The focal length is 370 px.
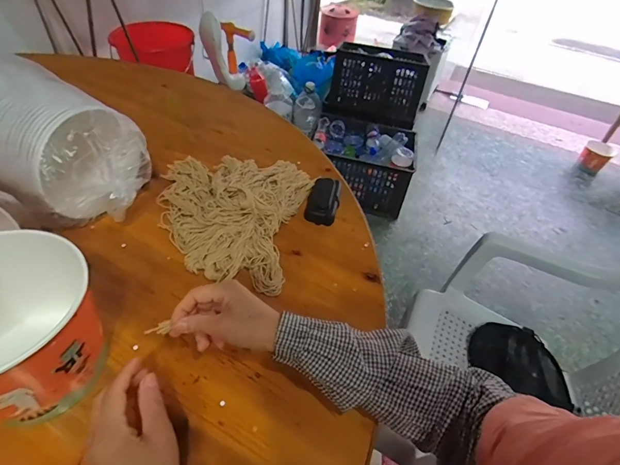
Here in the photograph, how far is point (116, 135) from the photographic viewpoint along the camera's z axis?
0.502 metres

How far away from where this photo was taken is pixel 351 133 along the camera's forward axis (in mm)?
1794

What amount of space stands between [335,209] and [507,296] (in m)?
1.181

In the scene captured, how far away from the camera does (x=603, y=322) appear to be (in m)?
1.462

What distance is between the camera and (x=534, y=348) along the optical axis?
2.899 feet

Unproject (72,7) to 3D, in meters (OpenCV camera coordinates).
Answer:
(-0.844, -0.800, 1.318)

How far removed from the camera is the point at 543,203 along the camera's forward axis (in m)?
1.962

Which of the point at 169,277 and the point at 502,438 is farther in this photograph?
the point at 169,277

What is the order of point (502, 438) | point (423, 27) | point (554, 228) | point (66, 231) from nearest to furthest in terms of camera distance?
point (502, 438) → point (66, 231) → point (554, 228) → point (423, 27)

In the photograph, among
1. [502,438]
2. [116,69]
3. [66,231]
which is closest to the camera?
[502,438]

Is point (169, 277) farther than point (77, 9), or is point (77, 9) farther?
point (77, 9)

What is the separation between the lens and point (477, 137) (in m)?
2.404

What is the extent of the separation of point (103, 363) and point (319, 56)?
220.0 centimetres

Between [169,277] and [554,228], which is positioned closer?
[169,277]

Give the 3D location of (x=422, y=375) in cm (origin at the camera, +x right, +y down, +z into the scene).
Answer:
(11.8, 15.0, 38.9)

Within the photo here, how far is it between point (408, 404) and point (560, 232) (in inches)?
73.96

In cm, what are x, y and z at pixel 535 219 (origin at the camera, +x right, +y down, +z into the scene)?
(114.7, -6.4, 188.4)

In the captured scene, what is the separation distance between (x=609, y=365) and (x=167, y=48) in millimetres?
1665

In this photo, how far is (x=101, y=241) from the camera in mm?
550

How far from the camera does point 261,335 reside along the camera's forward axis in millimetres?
400

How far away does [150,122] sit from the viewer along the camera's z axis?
2.634 ft

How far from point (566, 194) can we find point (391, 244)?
1.151 meters

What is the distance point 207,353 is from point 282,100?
170.3 cm
